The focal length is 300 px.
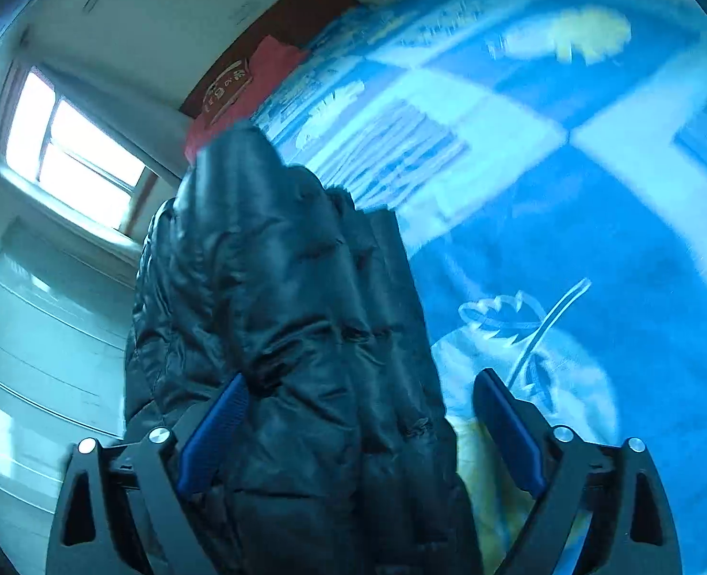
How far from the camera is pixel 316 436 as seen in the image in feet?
0.32

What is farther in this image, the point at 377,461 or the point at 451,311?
the point at 451,311

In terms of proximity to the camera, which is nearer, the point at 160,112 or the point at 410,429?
the point at 410,429

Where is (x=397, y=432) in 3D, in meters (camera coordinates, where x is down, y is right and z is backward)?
(0.056, 0.016, -0.102)

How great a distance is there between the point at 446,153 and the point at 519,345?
0.13 meters

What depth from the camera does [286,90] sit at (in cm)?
79.0

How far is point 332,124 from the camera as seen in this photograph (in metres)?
0.34

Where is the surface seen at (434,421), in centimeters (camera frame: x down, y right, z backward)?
(5.4, 3.3, -10.7)

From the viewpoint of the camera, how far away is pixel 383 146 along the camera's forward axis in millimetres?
228

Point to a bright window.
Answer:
(72, 148)

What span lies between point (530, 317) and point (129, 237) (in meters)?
2.63

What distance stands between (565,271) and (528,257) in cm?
1.9

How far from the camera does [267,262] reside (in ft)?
0.39

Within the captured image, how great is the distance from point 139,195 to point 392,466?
2363 mm

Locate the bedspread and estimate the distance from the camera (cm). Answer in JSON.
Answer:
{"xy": [579, 201], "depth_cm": 10.0}

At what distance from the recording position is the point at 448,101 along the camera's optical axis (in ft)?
0.64

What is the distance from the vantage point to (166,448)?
58mm

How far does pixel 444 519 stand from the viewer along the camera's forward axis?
0.08 meters

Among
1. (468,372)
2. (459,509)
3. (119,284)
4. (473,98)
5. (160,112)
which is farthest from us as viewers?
(119,284)

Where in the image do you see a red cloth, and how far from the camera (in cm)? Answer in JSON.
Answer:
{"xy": [249, 86], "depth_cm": 107.0}
